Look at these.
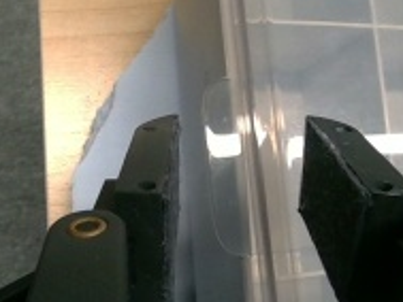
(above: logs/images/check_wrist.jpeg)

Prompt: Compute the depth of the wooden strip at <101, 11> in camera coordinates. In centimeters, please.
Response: Approx. 21.4 cm.

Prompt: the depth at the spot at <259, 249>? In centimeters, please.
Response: Approx. 11.2 cm.

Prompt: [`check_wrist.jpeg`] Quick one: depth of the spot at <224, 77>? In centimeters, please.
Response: Approx. 11.3 cm.

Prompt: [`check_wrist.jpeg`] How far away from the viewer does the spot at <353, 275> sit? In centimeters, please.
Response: Approx. 8.1 cm.

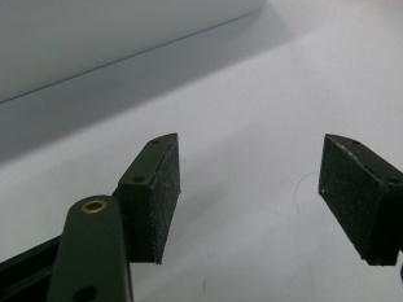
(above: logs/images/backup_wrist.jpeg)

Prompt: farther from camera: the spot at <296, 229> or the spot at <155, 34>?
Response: The spot at <155, 34>.

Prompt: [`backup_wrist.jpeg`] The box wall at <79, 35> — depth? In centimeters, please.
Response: Approx. 13.6 cm.

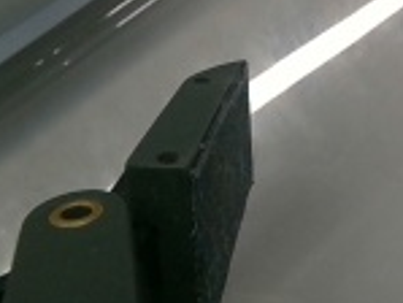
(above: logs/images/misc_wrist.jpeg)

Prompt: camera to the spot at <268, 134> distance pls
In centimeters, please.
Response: Approx. 14.2 cm.

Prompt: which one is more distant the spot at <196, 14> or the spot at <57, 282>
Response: The spot at <196, 14>.

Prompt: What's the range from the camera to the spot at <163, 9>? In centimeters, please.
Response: Approx. 15.5 cm.

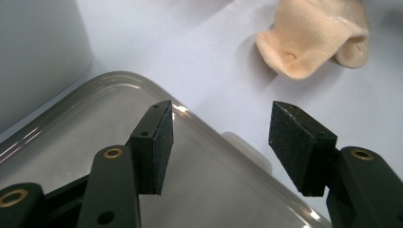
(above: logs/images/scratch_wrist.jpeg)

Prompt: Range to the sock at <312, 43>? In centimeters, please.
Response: Approx. 16.8 cm.

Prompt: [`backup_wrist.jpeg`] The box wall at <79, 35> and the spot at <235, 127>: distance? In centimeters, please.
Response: Approx. 8.9 cm.

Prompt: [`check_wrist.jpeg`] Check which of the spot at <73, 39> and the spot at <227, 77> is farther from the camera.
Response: The spot at <73, 39>.

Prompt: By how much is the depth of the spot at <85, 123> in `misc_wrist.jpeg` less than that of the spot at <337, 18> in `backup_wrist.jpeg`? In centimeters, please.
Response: 6.9 cm.

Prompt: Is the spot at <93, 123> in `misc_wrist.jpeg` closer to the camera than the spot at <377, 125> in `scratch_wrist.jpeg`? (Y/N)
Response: Y.

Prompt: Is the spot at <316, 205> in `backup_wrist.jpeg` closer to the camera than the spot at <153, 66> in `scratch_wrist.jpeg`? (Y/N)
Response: Y.

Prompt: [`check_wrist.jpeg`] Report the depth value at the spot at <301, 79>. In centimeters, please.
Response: Approx. 20.3 cm.

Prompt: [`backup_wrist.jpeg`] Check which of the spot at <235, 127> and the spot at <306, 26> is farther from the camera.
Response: The spot at <306, 26>.

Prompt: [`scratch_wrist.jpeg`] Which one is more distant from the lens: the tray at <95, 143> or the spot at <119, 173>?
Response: The tray at <95, 143>.

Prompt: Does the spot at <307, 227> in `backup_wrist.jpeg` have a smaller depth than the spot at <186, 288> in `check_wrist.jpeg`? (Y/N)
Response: Y.

